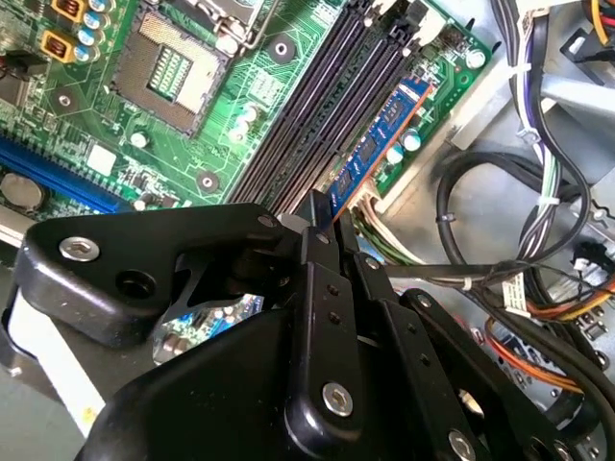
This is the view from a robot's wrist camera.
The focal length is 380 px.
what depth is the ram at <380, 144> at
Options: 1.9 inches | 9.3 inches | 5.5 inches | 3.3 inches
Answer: 5.5 inches
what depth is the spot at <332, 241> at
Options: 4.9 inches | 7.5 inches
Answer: 4.9 inches
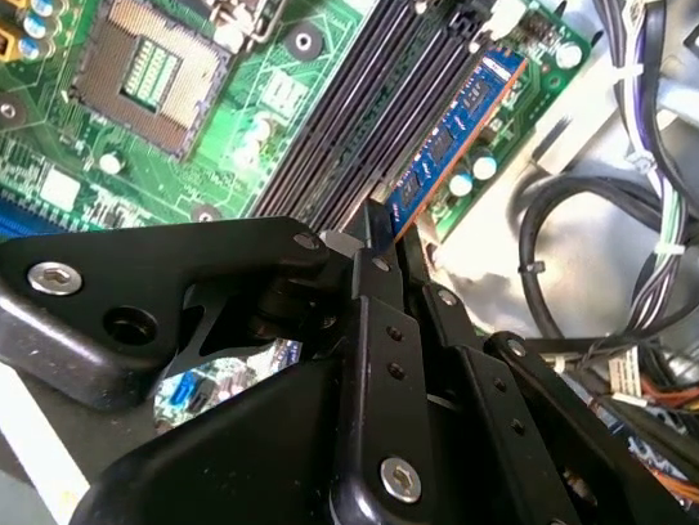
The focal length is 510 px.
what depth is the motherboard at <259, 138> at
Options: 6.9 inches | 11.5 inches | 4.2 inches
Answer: 6.9 inches
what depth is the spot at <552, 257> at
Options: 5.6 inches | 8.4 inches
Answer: 8.4 inches
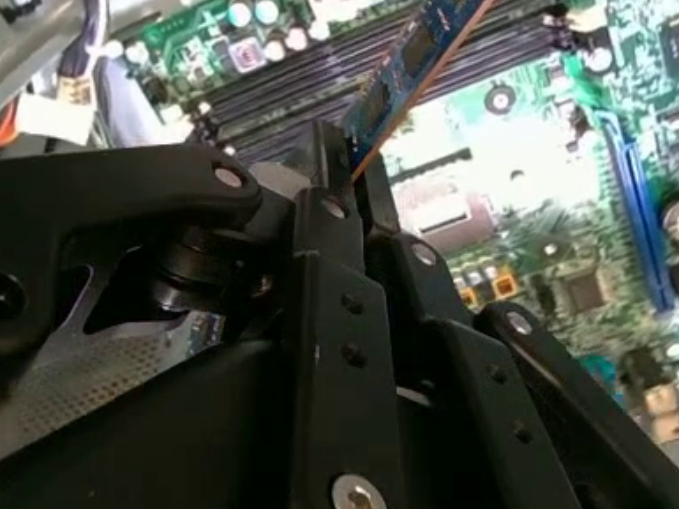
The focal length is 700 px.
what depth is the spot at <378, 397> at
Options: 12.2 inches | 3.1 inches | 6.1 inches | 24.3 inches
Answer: 3.1 inches
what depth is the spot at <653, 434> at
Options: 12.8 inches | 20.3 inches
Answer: 12.8 inches
